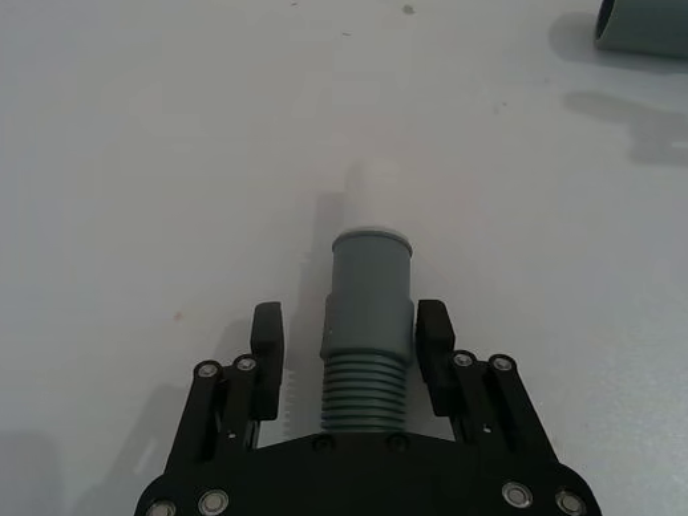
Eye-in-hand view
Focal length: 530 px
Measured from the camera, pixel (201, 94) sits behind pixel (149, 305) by 3.9 centimetres.
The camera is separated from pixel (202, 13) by 23.1 centimetres.
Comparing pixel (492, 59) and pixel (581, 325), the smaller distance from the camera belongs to pixel (581, 325).
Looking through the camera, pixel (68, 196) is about 18.8 centimetres away.
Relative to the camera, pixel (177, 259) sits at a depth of 17.9 centimetres.
